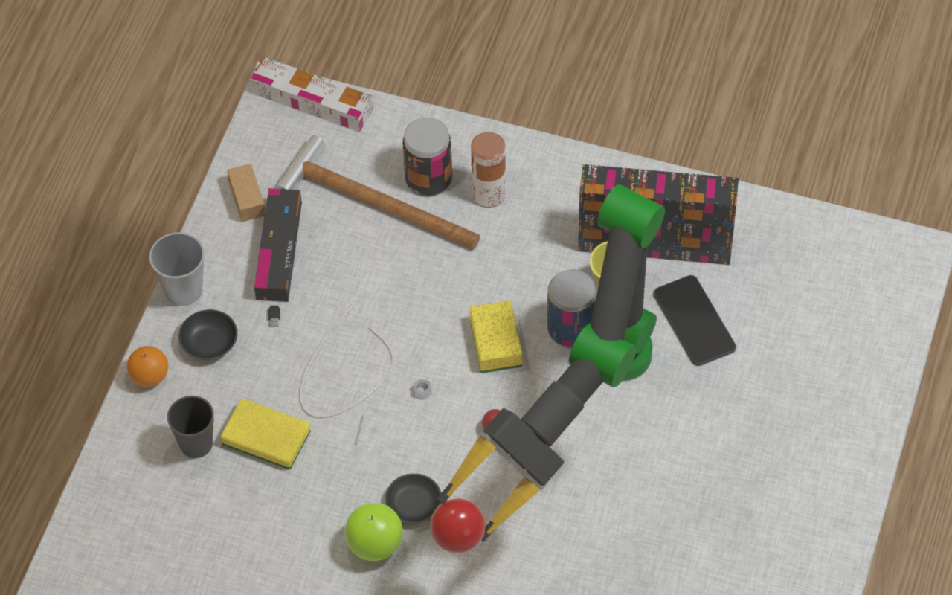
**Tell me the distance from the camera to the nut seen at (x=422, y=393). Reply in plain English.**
Looking through the camera, the nut seen at (x=422, y=393) is about 415 cm away.

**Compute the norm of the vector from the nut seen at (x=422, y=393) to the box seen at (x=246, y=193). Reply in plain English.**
The distance separating the nut seen at (x=422, y=393) and the box seen at (x=246, y=193) is roughly 45 cm.

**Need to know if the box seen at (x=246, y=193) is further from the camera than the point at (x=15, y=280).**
Nope

